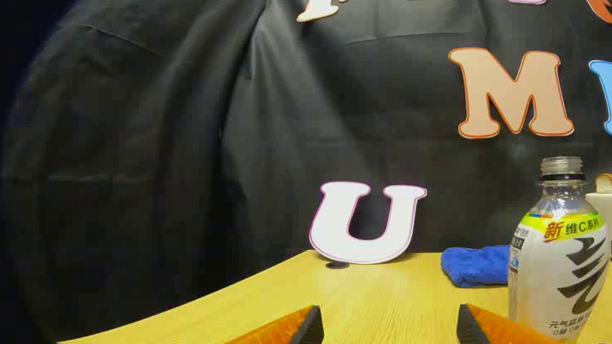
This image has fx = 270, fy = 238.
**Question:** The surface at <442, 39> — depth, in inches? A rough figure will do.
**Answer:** Depth: 29 in.

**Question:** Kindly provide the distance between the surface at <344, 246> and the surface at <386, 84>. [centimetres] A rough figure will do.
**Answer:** approx 59 cm

